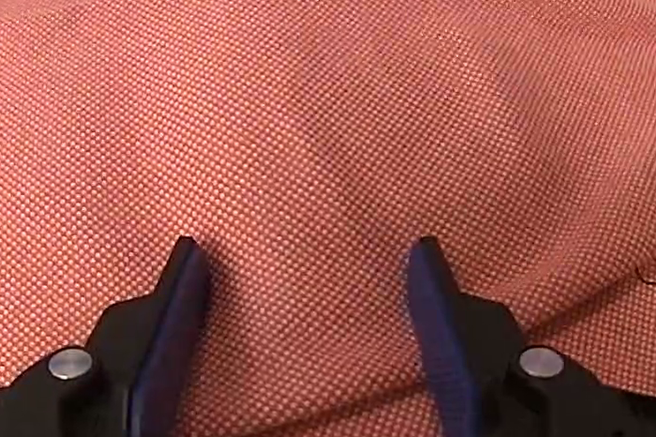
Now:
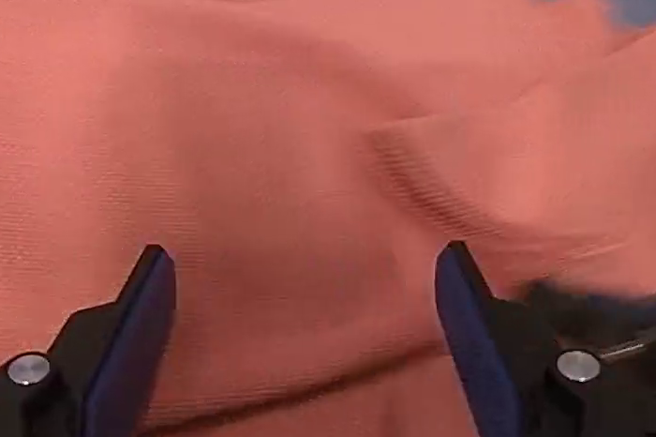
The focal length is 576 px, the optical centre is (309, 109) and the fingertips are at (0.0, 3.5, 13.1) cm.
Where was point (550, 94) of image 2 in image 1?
out of view
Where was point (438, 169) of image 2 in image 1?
[609, 70]
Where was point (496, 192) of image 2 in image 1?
out of view
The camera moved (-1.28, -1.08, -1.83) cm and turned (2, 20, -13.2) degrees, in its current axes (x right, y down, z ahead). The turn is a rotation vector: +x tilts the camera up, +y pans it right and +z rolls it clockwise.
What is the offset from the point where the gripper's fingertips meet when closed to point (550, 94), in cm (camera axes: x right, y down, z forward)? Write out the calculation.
Same point in image 1: out of view, so can't triangulate
Depth by eye ≈ 23.4 cm
Right of the camera ≈ 10.4 cm
Down from the camera ≈ -0.6 cm
Offset = (right, down, depth) − fingertips = (10.4, -0.6, 23.4) − (0.0, 3.5, 13.1) = (10.4, -4.1, 10.3) cm
Is that point where the fingertips would close? no
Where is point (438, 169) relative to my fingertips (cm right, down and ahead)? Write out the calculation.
Same point in image 1: (609, 70)
Lens distortion: too large to triangulate
Depth by eye ≈ 17.8 cm
Right of the camera = (x − centre x) × depth / focal length = (438 − 309) × 17.8 / 576 = 4.0 cm
Down from the camera = (y − centre y) × depth / focal length = (169 − 109) × 17.8 / 576 = 1.9 cm
Offset = (right, down, depth) − fingertips = (4.0, 1.9, 17.8) − (0.0, 3.5, 13.1) = (4.0, -1.6, 4.7) cm
Is that point where the fingertips would close? no
